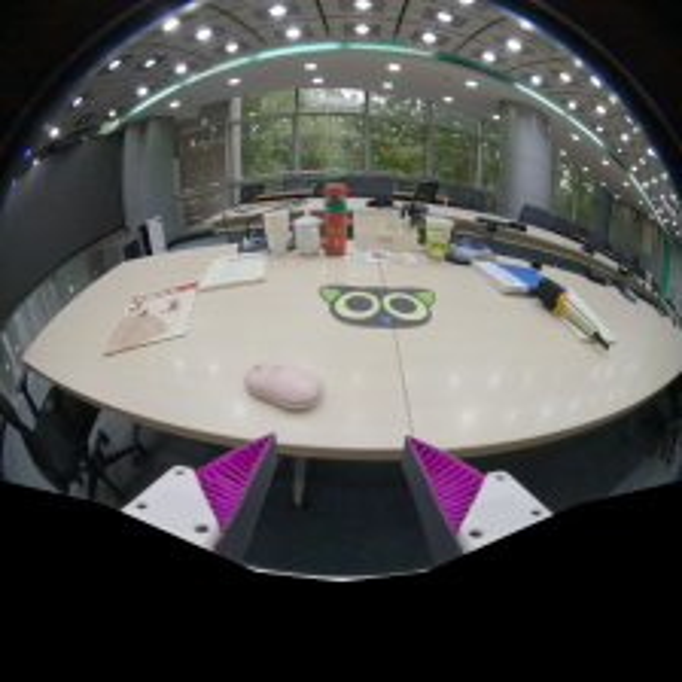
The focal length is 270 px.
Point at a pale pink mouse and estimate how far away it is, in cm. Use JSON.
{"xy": [284, 385], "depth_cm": 30.8}
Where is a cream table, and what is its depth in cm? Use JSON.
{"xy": [397, 382], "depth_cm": 35.0}
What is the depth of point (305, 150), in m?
4.220
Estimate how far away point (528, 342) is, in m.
0.425
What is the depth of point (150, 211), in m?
3.494
